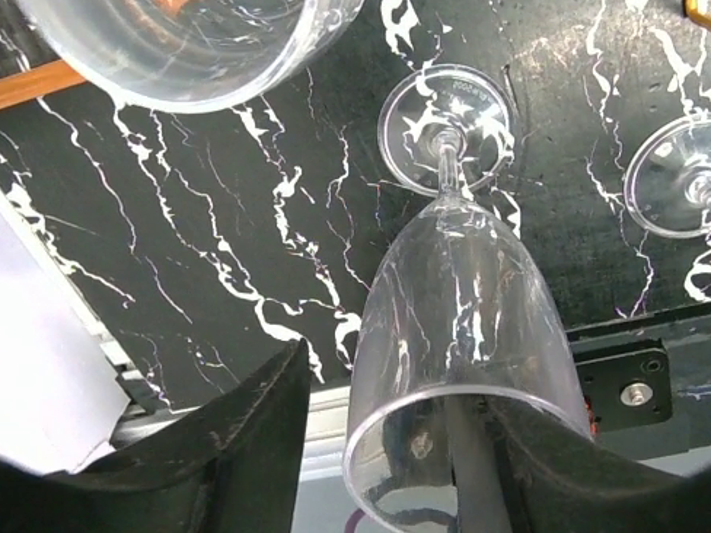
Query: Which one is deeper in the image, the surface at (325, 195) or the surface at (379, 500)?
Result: The surface at (325, 195) is more distant.
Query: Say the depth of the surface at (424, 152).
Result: 11.7 inches from the camera.
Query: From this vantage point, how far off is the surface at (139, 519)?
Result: I'd estimate 1.9 inches.
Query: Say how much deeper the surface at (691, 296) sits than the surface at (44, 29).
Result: That's about 8.5 inches.
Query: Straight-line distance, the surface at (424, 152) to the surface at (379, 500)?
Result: 8.1 inches or so.
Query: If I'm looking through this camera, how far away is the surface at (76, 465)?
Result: Roughly 16.0 inches.
